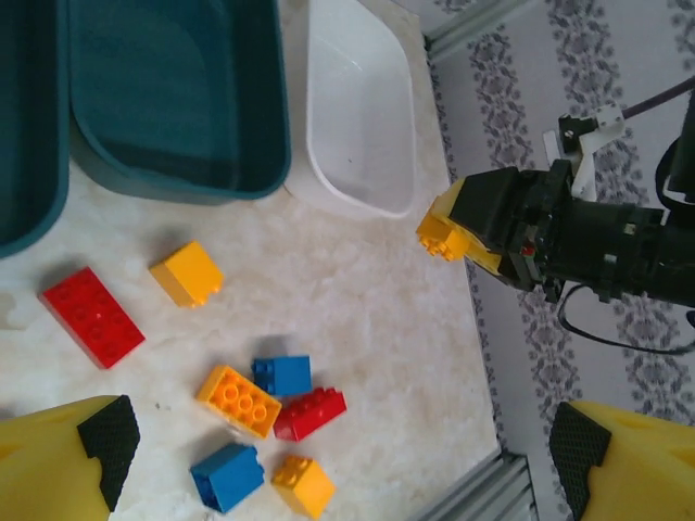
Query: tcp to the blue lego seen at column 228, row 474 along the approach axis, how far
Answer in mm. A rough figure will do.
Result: 141 mm.
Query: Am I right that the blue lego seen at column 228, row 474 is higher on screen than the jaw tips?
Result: No.
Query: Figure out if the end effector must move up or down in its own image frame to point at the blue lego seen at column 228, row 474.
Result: Down.
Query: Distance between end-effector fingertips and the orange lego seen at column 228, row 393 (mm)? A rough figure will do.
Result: 271 mm.
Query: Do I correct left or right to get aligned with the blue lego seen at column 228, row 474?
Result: Left.
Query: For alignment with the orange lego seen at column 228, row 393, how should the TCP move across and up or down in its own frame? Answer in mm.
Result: 91 mm to the left; 170 mm down.
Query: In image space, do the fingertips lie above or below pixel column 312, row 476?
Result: Above.
